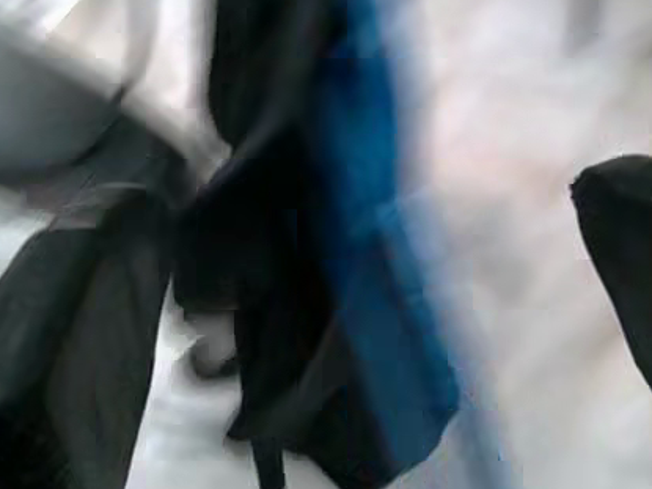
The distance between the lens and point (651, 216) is 7.7 centimeters.
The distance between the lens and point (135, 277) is 8.2 centimeters.
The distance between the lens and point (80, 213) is 7.7 centimeters.
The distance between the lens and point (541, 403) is 77.5 centimeters.
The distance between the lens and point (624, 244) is 8.6 centimeters.
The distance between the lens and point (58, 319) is 6.3 centimeters.
